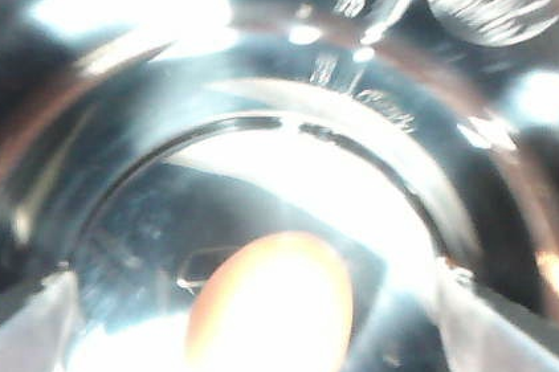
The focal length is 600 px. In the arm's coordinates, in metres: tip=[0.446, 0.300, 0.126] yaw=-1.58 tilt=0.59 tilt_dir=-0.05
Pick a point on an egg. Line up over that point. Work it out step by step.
Egg: at (272, 315)
Going straight down, the gripper lands at: (261, 283)
Error right in the picture ≈ 0.003 m
Error up in the picture ≈ -0.008 m
Picture right, in the arm's axes = (cos(yaw), sin(yaw)) = (cos(-1.58), sin(-1.58)) = (-0.009, -1.000)
Picture up, in the arm's axes = (-sin(yaw), cos(yaw)) = (1.000, -0.009)
Move = error right × picture right + error up × picture up = 0.003 × (-0.009, -1.000) + (-0.008) × (1.000, -0.009) = (-0.008, -0.003) m
New position = tip + move = (0.446, 0.300) + (-0.008, -0.003) = (0.438, 0.297) m
Length of the move = √((-0.008)² + (-0.003)²) = 0.009 m
Lined up before the move (within 0.02 m)? 0.009 < 0.02, so yes
